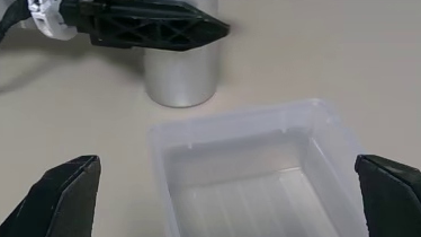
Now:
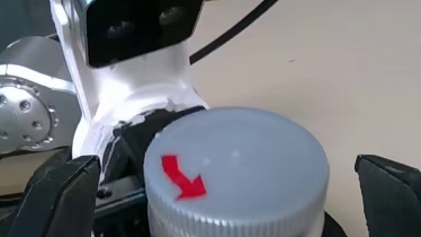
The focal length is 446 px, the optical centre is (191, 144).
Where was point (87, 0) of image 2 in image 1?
out of view
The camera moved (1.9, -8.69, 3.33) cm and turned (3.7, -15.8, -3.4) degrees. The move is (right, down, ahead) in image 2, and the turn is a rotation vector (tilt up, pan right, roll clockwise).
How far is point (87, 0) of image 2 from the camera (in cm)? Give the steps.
Same point in image 1: out of view, so can't triangulate
Depth ~ 13.9 cm
